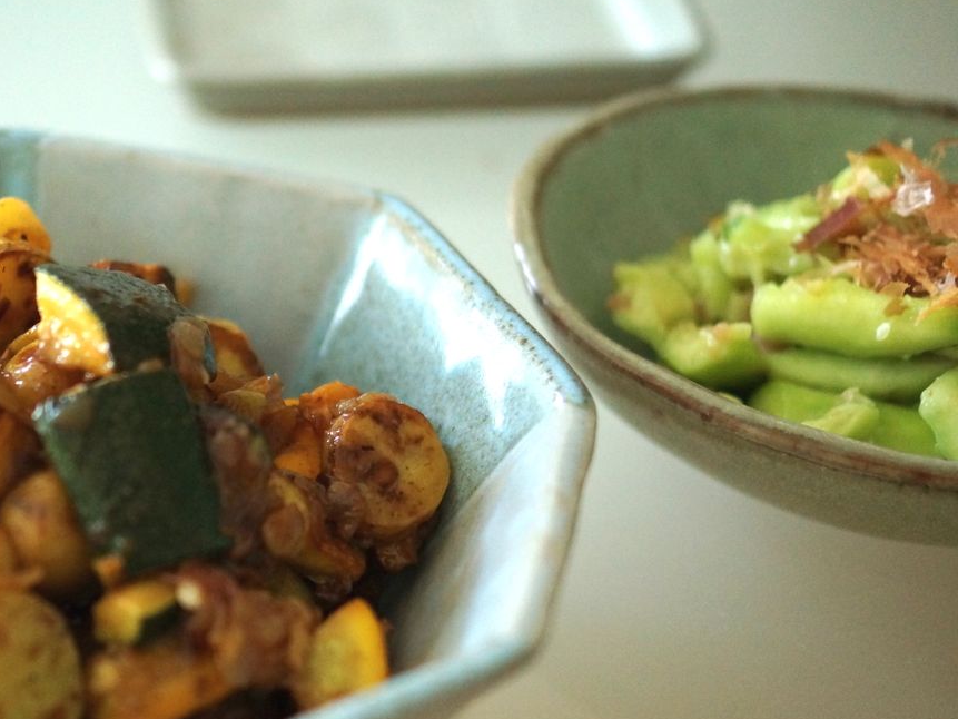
<question>Give me the direct distance from the dark green squash skin seen at <136, 469> to the stir-fried vegetable dish seen at <46, 535>.</question>
<answer>1.7cm</answer>
<question>Can you estimate how wide the browned vegetable chunk seen at <197, 656> actually is?
[A] 2.0cm [B] 3.1cm</question>
<answer>A</answer>
<question>Tell me how long the browned vegetable chunk seen at <197, 656> is, end to end.
[A] 1.7cm [B] 3.6cm</question>
<answer>B</answer>
<question>For this image, determine the depth of the dark green squash skin seen at <136, 469>.
[A] 26.0cm [B] 52.6cm</question>
<answer>A</answer>
<question>Wider than 1cm? I mean the dark green squash skin seen at <136, 469>.
[A] Yes [B] No</question>
<answer>A</answer>
